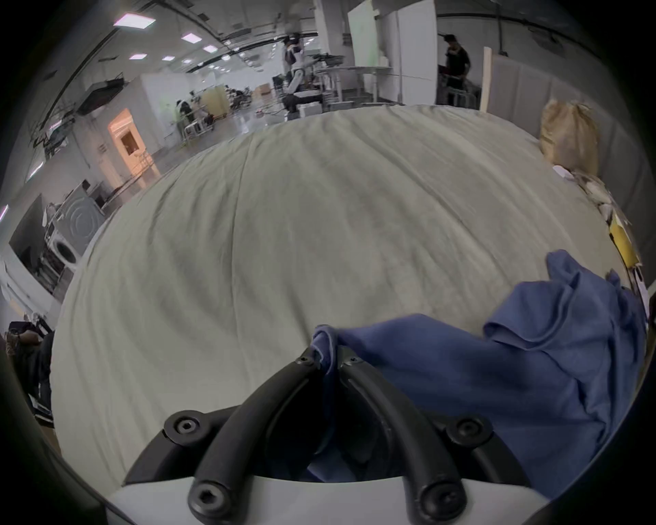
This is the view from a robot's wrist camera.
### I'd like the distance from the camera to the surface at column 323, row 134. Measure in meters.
0.346

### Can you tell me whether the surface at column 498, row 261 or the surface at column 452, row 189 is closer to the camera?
surface at column 498, row 261

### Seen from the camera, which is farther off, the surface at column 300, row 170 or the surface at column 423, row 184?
surface at column 300, row 170

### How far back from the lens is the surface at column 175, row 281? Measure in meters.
0.168

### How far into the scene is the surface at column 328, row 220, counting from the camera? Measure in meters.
0.184

